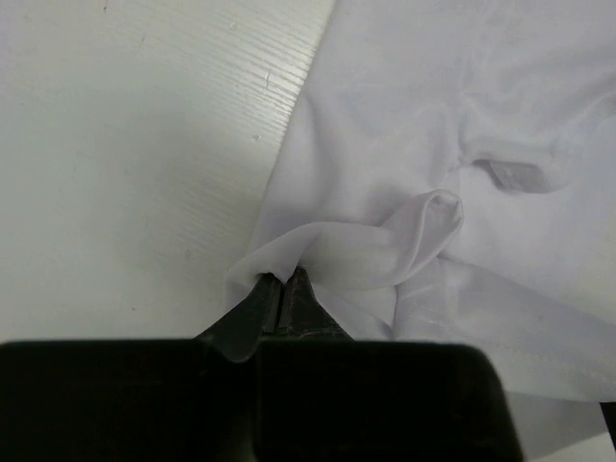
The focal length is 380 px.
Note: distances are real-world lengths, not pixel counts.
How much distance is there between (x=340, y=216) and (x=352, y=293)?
0.201 ft

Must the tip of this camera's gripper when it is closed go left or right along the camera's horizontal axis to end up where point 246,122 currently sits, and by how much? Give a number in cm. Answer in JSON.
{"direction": "left", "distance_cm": 2.6}

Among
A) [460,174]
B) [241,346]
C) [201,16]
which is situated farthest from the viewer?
[460,174]

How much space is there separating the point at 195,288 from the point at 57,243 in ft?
0.29

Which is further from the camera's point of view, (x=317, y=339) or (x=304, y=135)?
(x=304, y=135)

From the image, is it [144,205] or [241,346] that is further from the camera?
[144,205]

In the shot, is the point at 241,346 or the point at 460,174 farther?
the point at 460,174

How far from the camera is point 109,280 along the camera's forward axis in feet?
0.78

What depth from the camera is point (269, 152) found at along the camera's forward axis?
22.3cm

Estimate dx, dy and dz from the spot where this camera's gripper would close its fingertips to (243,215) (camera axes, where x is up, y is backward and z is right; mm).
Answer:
(29, -81, -29)

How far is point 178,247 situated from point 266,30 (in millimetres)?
137

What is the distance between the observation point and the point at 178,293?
24.1 cm

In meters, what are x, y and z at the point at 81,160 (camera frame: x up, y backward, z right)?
(0.044, -0.222, -0.130)

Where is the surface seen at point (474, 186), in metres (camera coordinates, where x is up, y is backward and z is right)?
(0.029, -0.229, 0.106)

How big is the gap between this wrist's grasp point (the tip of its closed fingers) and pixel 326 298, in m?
0.03

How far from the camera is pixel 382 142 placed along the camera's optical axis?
216mm

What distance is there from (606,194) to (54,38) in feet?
1.11

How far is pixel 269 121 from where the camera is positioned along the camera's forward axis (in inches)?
8.63

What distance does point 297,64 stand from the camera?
213 mm

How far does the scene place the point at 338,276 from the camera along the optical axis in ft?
0.55

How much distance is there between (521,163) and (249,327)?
0.20 meters

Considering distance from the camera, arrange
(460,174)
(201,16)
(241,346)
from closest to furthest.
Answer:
1. (241,346)
2. (201,16)
3. (460,174)

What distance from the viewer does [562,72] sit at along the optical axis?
8.48 inches

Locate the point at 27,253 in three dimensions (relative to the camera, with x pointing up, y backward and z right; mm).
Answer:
(-12, -234, -171)

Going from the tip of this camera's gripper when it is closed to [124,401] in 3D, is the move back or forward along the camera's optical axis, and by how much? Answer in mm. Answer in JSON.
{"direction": "back", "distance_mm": 118}

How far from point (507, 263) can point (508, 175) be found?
0.187 ft

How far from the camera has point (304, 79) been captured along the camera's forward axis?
8.45 inches
